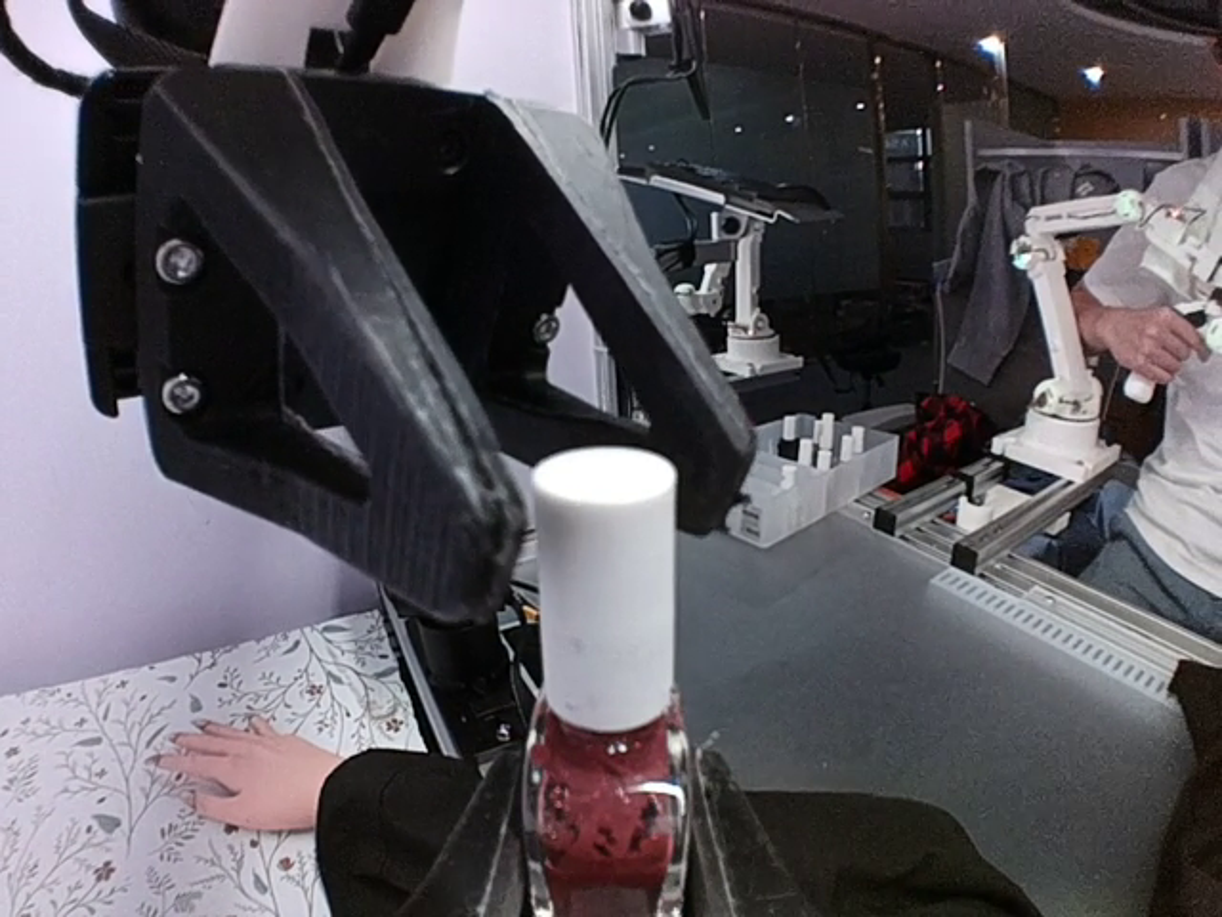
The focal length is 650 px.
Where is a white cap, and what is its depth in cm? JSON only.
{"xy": [604, 501], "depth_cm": 6.6}
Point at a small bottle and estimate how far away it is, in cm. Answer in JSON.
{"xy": [608, 759], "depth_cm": 7.2}
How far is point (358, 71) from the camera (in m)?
0.101
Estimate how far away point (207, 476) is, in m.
0.086
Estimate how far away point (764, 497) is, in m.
0.649
